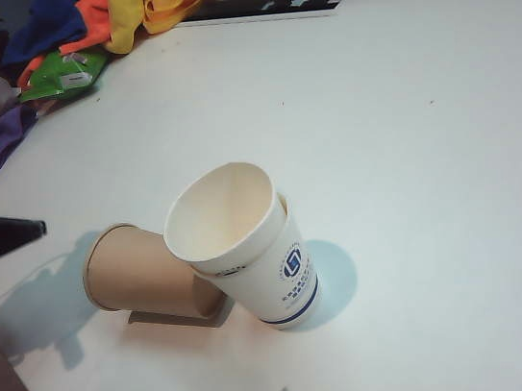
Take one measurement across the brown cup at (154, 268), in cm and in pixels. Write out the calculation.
Physical size ≈ 6.1 cm
Edge pixels: (151, 312), (158, 234)
Size in pixels = √((158 - 151)² + (312 - 234)²) = 78 px
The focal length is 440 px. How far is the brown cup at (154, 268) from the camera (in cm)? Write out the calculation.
Depth = focal length · physical size / size in pixels = 440 · 6.1 / 78 = 34.4 cm
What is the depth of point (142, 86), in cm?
70.5
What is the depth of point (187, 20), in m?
0.804
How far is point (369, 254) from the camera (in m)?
0.319
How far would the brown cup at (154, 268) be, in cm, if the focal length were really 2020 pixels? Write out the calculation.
Depth = focal length · physical size / size in pixels = 2020 · 6.1 / 78 = 158.0 cm
